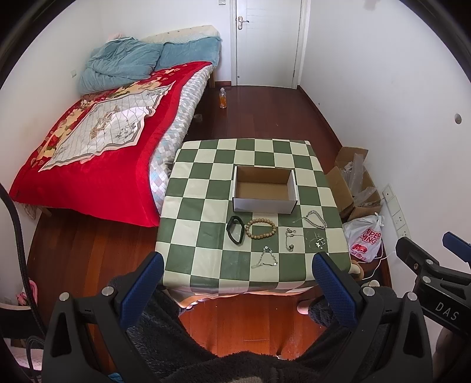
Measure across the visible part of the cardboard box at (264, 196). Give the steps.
True size ≈ 14.1 cm
Opposite edges: (264, 212), (266, 167)
Size in the image = √((266 - 264)² + (212 - 167)²) = 45 px
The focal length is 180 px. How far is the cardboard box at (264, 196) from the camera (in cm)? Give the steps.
Distance = focal length · true size / size in the image = 180 · 14.1 / 45 = 56.4 cm
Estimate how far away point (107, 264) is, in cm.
83.0
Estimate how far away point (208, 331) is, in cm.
67.4
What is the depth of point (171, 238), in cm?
48.7
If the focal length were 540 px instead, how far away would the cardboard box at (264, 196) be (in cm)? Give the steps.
Distance = focal length · true size / size in the image = 540 · 14.1 / 45 = 169.2 cm
